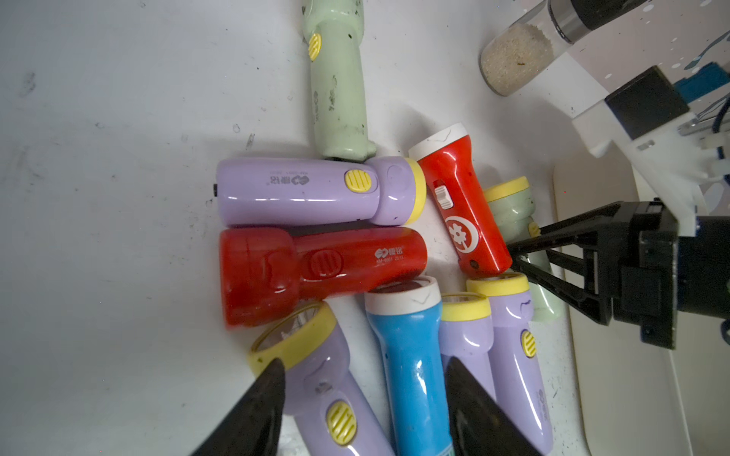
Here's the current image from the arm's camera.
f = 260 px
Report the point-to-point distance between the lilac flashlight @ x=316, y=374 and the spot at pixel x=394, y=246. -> 3.0 inches
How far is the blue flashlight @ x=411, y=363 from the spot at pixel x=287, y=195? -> 4.4 inches
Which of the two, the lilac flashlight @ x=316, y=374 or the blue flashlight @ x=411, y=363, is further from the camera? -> The blue flashlight
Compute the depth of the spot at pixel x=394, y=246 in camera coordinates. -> 6.1 inches
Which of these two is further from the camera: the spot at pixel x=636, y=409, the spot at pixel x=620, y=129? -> The spot at pixel x=636, y=409
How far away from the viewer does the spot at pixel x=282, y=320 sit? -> 5.0 inches
